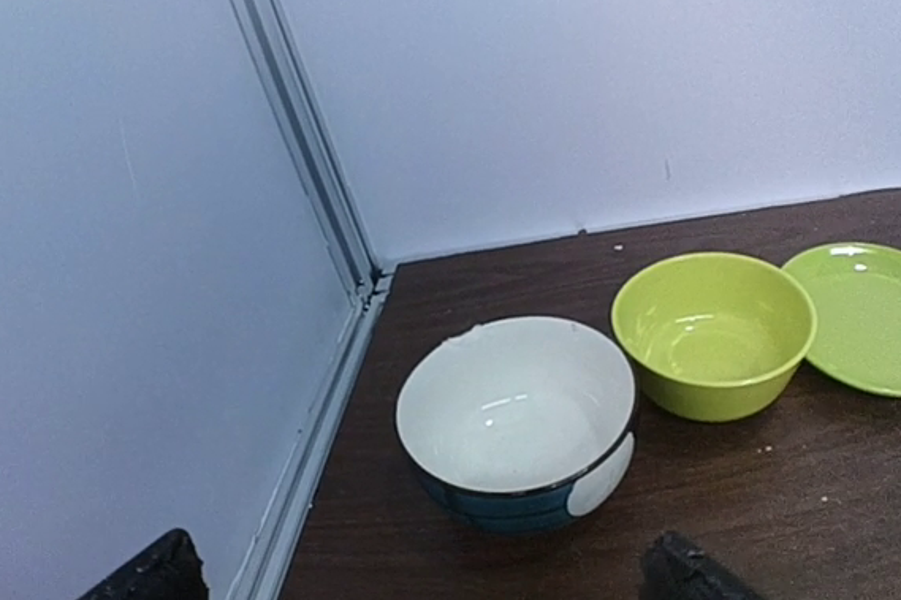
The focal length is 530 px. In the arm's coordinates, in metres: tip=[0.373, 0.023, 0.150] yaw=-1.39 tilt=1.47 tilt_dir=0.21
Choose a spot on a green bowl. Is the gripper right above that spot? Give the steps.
Green bowl: pixel (714, 328)
Where the gripper would land: below the image
Error right in the image ~ 0.152 m
Error up in the image ~ 0.188 m
Image right, in the arm's axes = (cos(yaw), sin(yaw)) = (cos(-1.39), sin(-1.39)) = (0.180, -0.984)
Image up, in the arm's axes = (-sin(yaw), cos(yaw)) = (0.984, 0.180)
Move = error right * image right + error up * image up = 0.152 * (0.180, -0.984) + 0.188 * (0.984, 0.180) = (0.212, -0.116) m
Target = tip + move = (0.373, 0.023) + (0.212, -0.116) = (0.585, -0.093) m
Distance to move = sqrt(0.212**2 + (-0.116)**2) = 0.242 m
Lined up (within 0.02 m)? 0.242 >= 0.02, so no
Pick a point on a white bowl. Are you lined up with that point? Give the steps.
White bowl: pixel (518, 412)
Where the gripper would land: below the image
Error right in the image ~ 0.022 m
Error up in the image ~ 0.154 m
Image right, in the arm's axes = (cos(yaw), sin(yaw)) = (cos(-1.39), sin(-1.39)) = (0.180, -0.984)
Image up, in the arm's axes = (-sin(yaw), cos(yaw)) = (0.984, 0.180)
Move = error right * image right + error up * image up = 0.022 * (0.180, -0.984) + 0.154 * (0.984, 0.180) = (0.155, 0.006) m
Target = tip + move = (0.373, 0.023) + (0.155, 0.006) = (0.528, 0.029) m
Distance to move = sqrt(0.155**2 + 0.006**2) = 0.155 m
Lined up (within 0.02 m)? 0.155 >= 0.02, so no
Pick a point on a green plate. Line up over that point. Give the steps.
Green plate: pixel (855, 284)
Where the gripper would land: below the image
Error right in the image ~ 0.278 m
Error up in the image ~ 0.198 m
Image right, in the arm's axes = (cos(yaw), sin(yaw)) = (cos(-1.39), sin(-1.39)) = (0.180, -0.984)
Image up, in the arm's axes = (-sin(yaw), cos(yaw)) = (0.984, 0.180)
Move = error right * image right + error up * image up = 0.278 * (0.180, -0.984) + 0.198 * (0.984, 0.180) = (0.245, -0.238) m
Target = tip + move = (0.373, 0.023) + (0.245, -0.238) = (0.618, -0.215) m
Distance to move = sqrt(0.245**2 + (-0.238)**2) = 0.342 m
Lined up before the move (within 0.02 m)? 0.342 >= 0.02, so no
